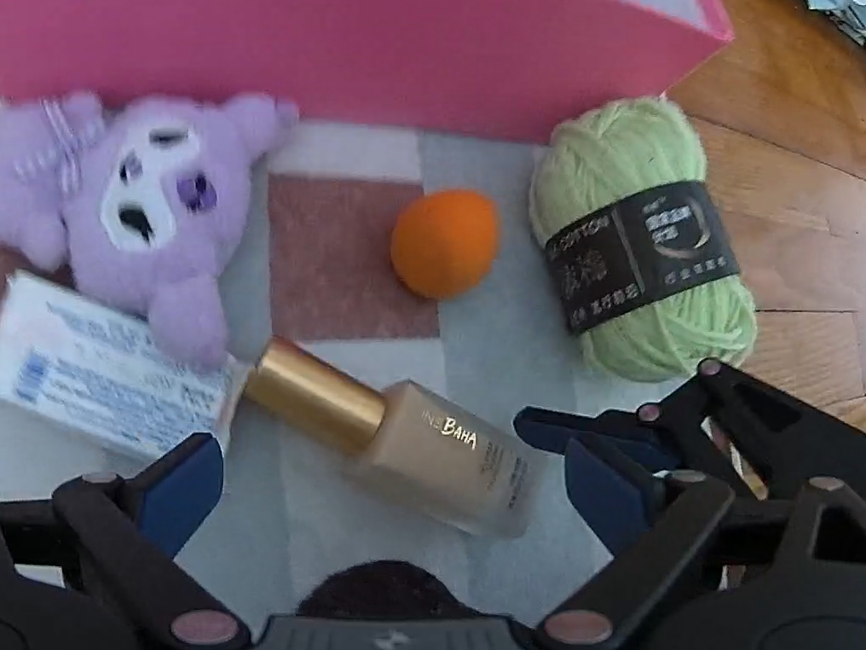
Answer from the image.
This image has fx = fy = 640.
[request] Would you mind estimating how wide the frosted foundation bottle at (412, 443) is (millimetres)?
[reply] 38 millimetres
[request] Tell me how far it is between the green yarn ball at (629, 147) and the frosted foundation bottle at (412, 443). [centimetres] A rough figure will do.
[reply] 15 centimetres
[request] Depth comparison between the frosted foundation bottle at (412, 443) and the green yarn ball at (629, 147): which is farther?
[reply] the green yarn ball
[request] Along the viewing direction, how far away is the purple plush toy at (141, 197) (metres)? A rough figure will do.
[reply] 0.19 metres
